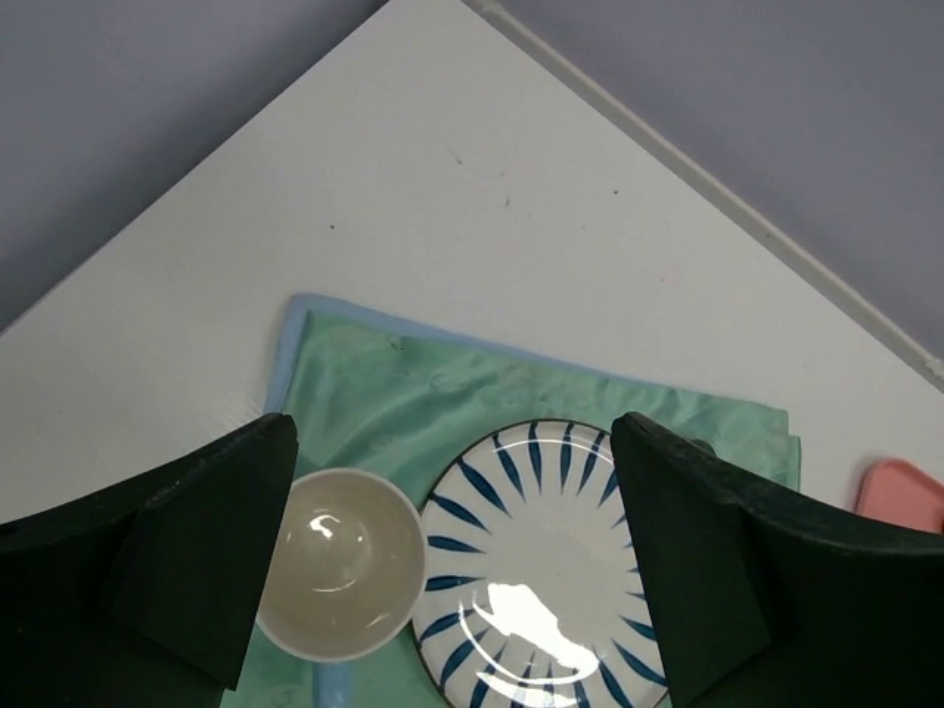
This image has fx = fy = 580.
### Which is nearer to the fingers' tips: the white-lined blue cup or the blue-striped plate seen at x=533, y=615?
A: the white-lined blue cup B: the blue-striped plate
A: the white-lined blue cup

### Forward gap along the gripper's axis between gripper tips and the green cloth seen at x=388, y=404?
A: 131 millimetres B: 70 millimetres
A: 131 millimetres

